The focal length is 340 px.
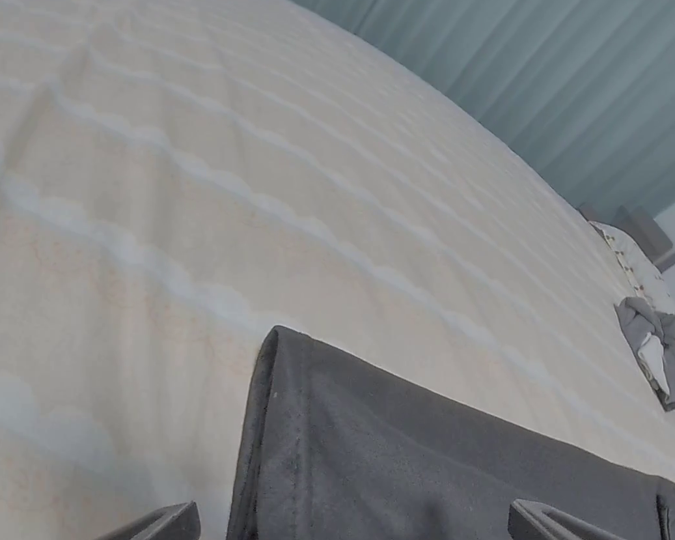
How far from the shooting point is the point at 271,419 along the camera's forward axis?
105mm

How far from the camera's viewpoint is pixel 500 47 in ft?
3.831

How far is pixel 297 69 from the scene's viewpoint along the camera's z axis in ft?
1.353

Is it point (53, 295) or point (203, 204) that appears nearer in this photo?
point (53, 295)

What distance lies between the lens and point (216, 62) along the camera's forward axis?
31.1 cm

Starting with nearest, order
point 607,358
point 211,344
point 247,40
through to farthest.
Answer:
point 211,344
point 607,358
point 247,40

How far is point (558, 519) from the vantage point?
0.199 ft

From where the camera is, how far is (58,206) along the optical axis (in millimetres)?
127

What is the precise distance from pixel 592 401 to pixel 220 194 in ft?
1.177

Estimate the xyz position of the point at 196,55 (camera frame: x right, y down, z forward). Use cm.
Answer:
(-13.7, -21.8, 30.5)

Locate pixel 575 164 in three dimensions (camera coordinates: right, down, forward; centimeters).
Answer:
(110.0, -54.6, 139.1)

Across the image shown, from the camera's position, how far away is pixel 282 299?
156 millimetres

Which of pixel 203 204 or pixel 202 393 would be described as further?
pixel 203 204

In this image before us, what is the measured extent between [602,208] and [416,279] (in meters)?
1.888

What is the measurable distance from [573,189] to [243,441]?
1.884 metres

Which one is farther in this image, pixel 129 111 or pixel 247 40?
pixel 247 40

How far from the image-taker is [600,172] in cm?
139.3

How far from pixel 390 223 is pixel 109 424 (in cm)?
21.8

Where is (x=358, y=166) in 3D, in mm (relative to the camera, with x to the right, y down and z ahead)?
(18, -90, 295)

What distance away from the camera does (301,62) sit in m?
0.449

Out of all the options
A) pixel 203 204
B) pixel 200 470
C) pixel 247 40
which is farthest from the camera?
pixel 247 40

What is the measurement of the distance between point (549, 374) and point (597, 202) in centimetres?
177.3

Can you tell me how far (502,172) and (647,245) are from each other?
1.369 metres
